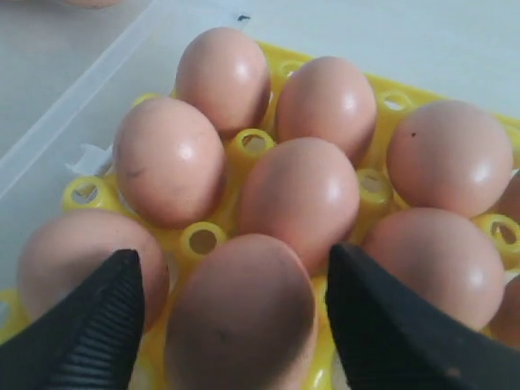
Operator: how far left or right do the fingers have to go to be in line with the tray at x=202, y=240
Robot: left: 10 millimeters
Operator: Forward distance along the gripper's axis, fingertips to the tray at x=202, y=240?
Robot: 31 millimeters
